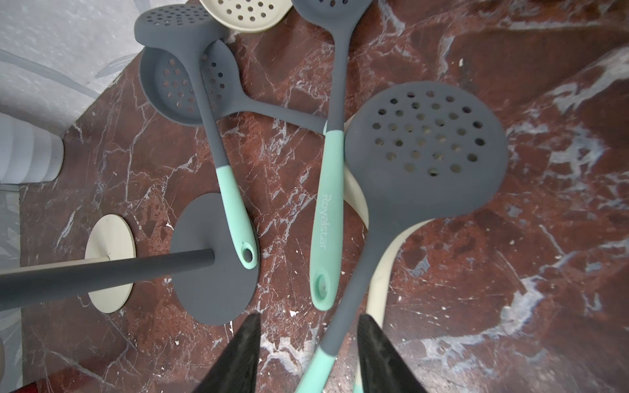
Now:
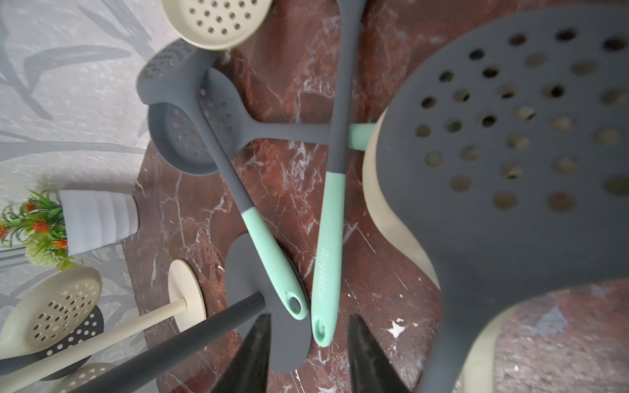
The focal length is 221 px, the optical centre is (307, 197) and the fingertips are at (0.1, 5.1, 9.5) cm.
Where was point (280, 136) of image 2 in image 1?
[268, 113]
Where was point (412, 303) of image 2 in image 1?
[344, 257]
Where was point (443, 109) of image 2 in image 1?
[389, 117]
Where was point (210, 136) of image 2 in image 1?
[203, 93]
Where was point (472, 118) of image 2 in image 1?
[403, 125]
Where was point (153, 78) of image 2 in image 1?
[157, 25]
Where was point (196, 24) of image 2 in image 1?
[217, 1]
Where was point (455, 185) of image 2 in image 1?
[388, 157]
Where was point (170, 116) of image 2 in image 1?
[165, 63]
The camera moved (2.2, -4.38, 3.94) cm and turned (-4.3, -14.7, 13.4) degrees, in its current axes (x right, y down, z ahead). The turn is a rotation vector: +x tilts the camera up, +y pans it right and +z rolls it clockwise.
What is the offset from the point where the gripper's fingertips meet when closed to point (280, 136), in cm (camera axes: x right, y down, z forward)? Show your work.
In image 1: (268, 113)
Lens distortion: small, but non-square pixels can throw off triangulation
Estimated depth ≈ 18.4 cm
Right of the camera ≈ -2.2 cm
Down from the camera ≈ -4.7 cm
Offset = (right, down, depth) − fingertips = (-2.2, -4.7, 18.4) − (0.1, 5.1, 9.5) = (-2.3, -9.8, 8.9) cm
Would closing now pinch that exact spot? no
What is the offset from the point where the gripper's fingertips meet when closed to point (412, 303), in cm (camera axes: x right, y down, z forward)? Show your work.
In image 1: (344, 257)
Lens distortion: small
Without the rotation = (344, 257) rotated by (4.3, 14.7, -13.4) degrees = (417, 226)
Disparity in y = 226 − 303 = -77 px
Pixels from centre = 226 − 197 = 29 px
Depth = (focal length × move down − pixels from centre × move ahead) / disparity = (221 × (-4.38) − 29 × 3.94) / (-77) = (-967.98 − 114.26) / (-77) = -1082.24 / (-77) = 14.1 cm
Right of the camera ≈ 6.7 cm
Down from the camera ≈ 6.3 cm
Offset = (right, down, depth) − fingertips = (6.7, 6.3, 14.1) − (0.1, 5.1, 9.5) = (6.6, 1.2, 4.6) cm
Would closing now pinch that exact spot? no
